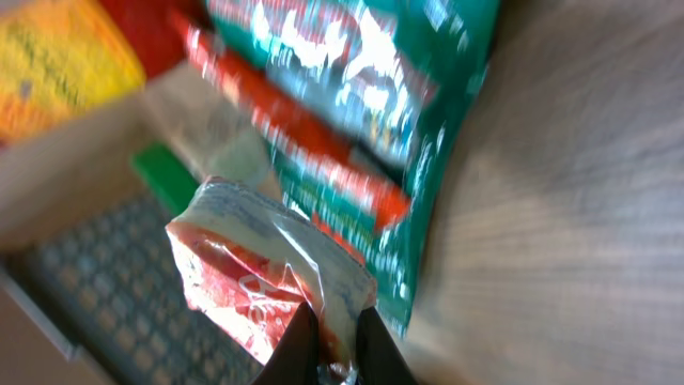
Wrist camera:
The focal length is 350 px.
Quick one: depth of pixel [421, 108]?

10.6 centimeters.

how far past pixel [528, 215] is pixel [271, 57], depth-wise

2.6 centimeters.

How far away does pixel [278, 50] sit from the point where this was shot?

14.0 centimeters.

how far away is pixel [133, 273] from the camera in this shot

46.4 centimeters.

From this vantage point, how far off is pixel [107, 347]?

42.8 centimeters.

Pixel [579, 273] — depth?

12.1 centimeters.

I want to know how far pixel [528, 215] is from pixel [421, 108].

5.6 centimeters.

